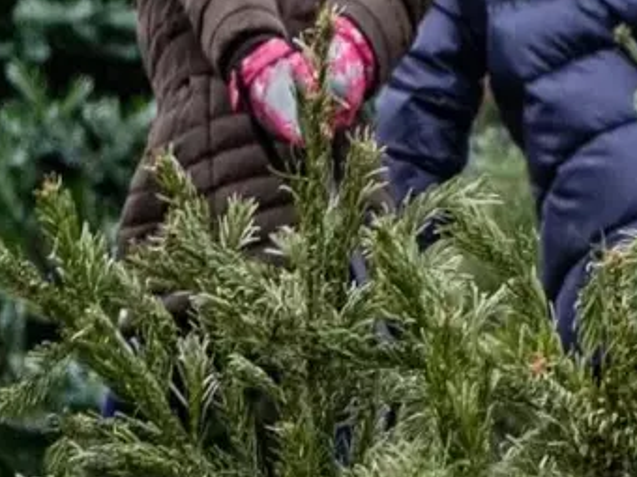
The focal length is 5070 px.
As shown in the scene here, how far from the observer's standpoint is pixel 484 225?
13.5ft

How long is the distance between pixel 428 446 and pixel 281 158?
8.21 feet

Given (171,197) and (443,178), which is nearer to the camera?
(171,197)

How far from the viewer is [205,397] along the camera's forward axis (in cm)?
422

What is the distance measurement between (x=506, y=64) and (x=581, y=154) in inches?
9.7

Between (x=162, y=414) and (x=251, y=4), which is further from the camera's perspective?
(x=251, y=4)

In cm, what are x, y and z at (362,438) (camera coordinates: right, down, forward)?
(4, 17, 425)

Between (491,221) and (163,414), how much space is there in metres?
0.31

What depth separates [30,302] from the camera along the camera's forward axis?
4.21m

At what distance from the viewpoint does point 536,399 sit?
12.5 ft

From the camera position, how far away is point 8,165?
10.5 m

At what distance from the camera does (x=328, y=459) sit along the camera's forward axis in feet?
13.7

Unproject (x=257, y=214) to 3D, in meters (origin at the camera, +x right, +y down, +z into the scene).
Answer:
(-0.08, -0.03, 6.59)

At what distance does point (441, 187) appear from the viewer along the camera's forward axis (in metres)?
4.26

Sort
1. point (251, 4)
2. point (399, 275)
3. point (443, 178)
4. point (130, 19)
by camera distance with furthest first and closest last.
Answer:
point (130, 19) > point (443, 178) > point (251, 4) > point (399, 275)

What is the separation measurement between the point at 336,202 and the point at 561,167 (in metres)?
3.82

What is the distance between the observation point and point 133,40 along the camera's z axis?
10857 millimetres

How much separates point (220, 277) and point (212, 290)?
0.8 inches

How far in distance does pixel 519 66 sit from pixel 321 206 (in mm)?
3869

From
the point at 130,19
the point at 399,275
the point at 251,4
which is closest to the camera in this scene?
the point at 399,275

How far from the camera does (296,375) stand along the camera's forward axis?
421cm

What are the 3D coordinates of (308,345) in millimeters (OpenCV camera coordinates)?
(-9, 88, 4186)

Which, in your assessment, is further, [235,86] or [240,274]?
[235,86]
